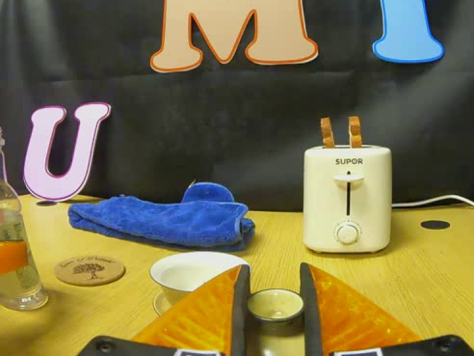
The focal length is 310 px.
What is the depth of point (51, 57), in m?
0.734
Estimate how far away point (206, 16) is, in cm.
67.8
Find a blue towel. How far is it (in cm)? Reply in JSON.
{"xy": [197, 224], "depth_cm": 46.1}
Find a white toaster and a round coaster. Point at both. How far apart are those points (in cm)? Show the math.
White toaster: pixel (348, 173), depth ≈ 41.5 cm
Round coaster: pixel (91, 269), depth ≈ 31.4 cm
Gap in the image plane ≈ 36.9 cm
Depth gap = 41.5 − 31.4 = 10.1 cm
Distance = √(gap in the image plane² + depth gap²) = √(36.9² + 10.1²) = 38.3 cm
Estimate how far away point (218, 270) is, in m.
0.265
